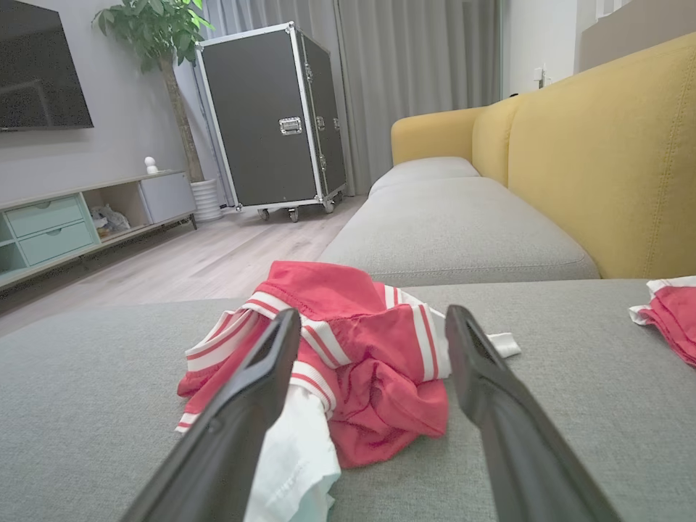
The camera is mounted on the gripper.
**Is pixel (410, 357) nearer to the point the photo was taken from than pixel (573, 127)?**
yes

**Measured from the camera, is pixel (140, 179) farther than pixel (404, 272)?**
yes

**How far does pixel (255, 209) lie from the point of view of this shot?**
2.94 meters

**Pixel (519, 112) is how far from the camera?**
1.38 meters

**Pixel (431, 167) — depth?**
2.15 meters

